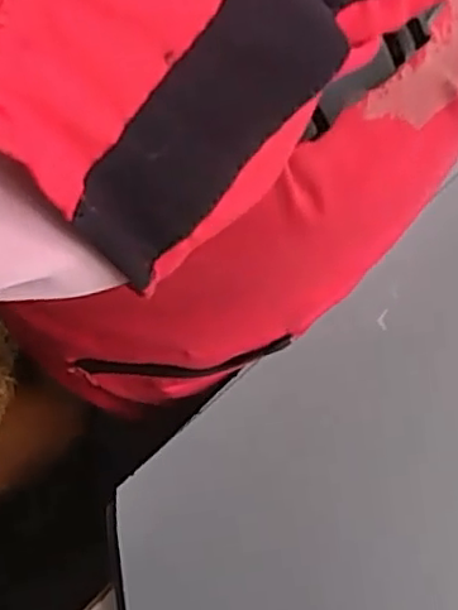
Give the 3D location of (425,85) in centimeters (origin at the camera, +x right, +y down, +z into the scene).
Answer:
(7.8, -8.3, 32.3)

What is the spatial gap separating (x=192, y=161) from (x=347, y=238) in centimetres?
15.9

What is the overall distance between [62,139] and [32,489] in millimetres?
1047

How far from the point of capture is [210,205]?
244 mm

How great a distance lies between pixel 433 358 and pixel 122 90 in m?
0.386

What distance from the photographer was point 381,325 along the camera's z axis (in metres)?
0.538

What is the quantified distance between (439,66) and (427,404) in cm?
26.9

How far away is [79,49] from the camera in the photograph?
0.195 metres

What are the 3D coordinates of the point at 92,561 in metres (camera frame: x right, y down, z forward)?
(-0.219, 0.413, 1.132)

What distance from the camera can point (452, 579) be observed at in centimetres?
47.2

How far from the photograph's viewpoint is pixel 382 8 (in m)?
0.265

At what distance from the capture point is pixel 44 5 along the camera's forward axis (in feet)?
0.606

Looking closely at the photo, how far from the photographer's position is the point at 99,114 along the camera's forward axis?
206mm

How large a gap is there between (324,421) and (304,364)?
0.139 ft

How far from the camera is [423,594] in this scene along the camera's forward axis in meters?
0.467

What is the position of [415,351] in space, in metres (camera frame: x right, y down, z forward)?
(0.133, 0.036, 0.537)

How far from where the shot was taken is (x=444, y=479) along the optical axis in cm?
50.6
